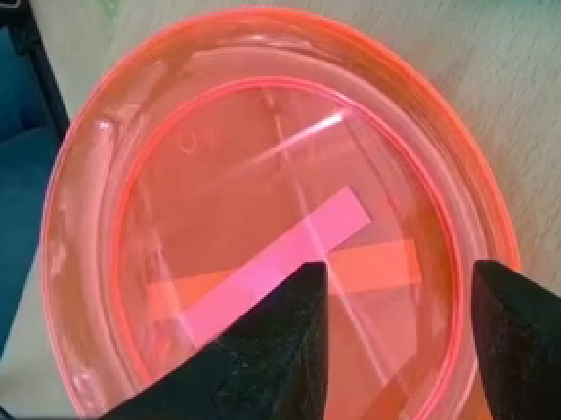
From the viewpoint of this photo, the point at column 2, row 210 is 58 centimeters away.
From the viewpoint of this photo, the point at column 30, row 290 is 25 centimeters away.
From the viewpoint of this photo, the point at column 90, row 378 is 21 centimeters away.
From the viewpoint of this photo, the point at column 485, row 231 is 15 centimeters away.
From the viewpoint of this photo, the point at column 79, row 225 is 21 centimeters away.
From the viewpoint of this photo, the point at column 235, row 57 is 18 centimeters away.
